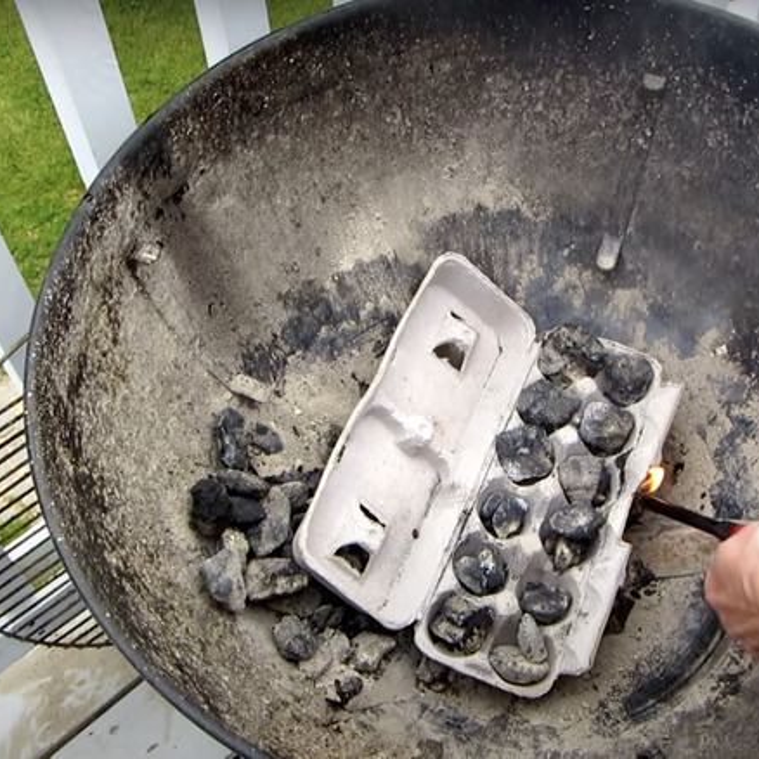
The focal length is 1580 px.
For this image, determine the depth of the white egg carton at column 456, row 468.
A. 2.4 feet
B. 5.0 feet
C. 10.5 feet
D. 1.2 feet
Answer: B
